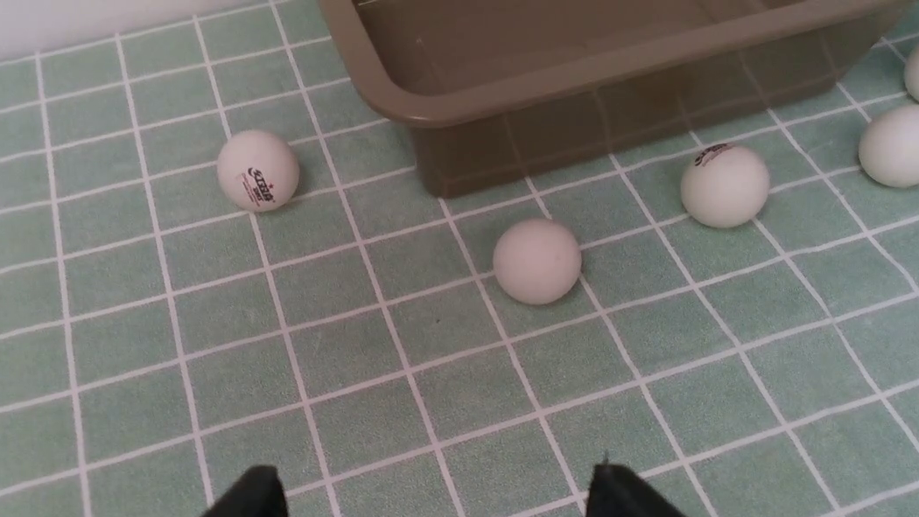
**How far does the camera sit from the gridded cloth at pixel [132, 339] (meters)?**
About 0.368 m.

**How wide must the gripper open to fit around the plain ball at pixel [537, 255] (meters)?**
About 0.039 m.

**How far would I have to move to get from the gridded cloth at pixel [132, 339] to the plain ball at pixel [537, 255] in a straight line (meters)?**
About 0.190 m.

